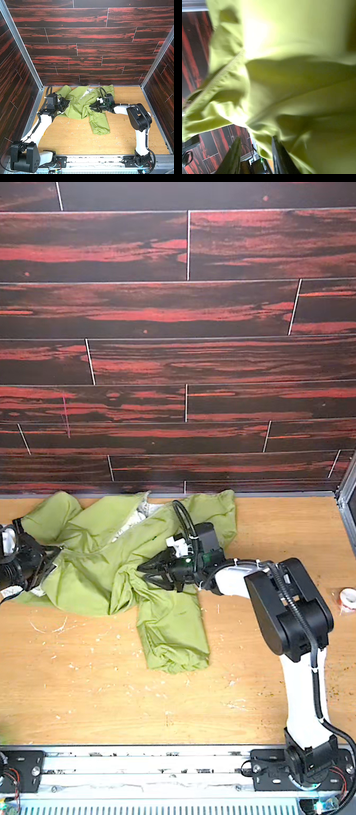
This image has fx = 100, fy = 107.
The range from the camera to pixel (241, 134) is 29.6 inches.
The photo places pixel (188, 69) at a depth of 19.5 inches.
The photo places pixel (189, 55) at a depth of 19.1 inches.
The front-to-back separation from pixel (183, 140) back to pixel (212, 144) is 18.0 inches.
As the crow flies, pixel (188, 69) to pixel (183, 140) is 17.9 inches.
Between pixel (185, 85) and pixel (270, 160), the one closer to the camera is pixel (270, 160).
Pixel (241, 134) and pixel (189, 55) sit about 24.8 inches from each other.
